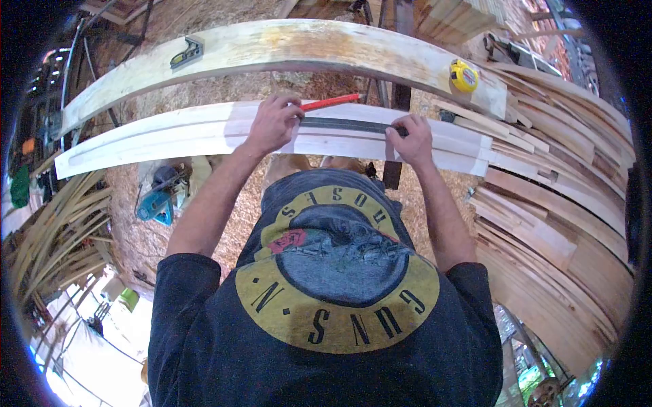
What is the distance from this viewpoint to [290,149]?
492mm

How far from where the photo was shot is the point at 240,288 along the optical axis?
0.178 m

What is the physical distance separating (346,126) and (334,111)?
0.147ft

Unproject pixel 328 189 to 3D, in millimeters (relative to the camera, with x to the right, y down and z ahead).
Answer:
(10, -35, 295)

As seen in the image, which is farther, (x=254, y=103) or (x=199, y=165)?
(x=199, y=165)

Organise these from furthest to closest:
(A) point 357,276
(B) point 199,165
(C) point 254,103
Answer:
(B) point 199,165 → (C) point 254,103 → (A) point 357,276

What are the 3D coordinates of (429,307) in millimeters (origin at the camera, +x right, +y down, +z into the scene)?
(107, 93, 172)

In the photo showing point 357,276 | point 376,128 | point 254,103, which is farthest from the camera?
point 376,128

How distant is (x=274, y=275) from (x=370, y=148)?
1.345ft

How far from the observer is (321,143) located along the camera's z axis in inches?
19.09

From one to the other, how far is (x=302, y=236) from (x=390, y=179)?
1.376ft

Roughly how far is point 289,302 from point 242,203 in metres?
1.345

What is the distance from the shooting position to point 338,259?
0.228m

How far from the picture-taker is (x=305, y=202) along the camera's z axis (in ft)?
0.918

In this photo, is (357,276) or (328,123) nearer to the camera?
(357,276)

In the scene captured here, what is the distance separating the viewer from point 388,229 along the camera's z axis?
0.268 metres

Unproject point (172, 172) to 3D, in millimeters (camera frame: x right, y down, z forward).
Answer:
(-595, -169, 668)

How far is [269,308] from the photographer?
0.160m

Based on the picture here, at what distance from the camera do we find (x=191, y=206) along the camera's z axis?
0.957 feet

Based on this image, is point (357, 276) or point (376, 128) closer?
point (357, 276)

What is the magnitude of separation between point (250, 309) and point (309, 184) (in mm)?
214

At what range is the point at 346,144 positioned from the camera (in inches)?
19.22

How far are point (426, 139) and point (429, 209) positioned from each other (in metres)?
0.157
